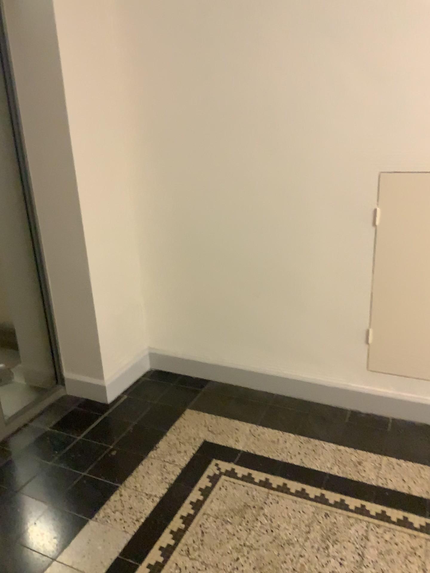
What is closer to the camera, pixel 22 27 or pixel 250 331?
pixel 22 27

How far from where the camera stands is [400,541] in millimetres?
1751

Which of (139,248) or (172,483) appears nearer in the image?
(172,483)

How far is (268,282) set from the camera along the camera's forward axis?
2.55 m

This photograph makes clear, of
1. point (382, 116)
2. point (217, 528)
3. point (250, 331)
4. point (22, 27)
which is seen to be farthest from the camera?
point (250, 331)

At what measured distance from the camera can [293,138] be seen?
227 cm

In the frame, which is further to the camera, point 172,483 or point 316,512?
point 172,483

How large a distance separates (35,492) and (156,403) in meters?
0.81

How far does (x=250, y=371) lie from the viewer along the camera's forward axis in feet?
9.06

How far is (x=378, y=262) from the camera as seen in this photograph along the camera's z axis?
225 cm

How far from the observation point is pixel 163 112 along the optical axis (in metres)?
2.54

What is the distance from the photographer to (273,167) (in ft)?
7.73

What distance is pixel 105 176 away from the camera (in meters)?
2.47

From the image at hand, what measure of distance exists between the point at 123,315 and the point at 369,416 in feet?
4.70

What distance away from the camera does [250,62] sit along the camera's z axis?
7.39 feet

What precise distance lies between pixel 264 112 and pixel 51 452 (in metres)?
1.94

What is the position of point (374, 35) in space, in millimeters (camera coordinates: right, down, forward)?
(665, -1017, 1991)

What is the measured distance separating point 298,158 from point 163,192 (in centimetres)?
79

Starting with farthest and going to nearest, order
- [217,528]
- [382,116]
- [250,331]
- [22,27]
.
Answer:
[250,331] → [22,27] → [382,116] → [217,528]

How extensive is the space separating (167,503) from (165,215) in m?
1.49

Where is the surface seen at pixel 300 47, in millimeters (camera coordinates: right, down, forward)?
(383, -1039, 2131)

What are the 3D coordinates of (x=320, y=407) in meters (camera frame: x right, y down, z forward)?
(0.57, 0.68, 2.56)

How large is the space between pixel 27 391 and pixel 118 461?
98 centimetres
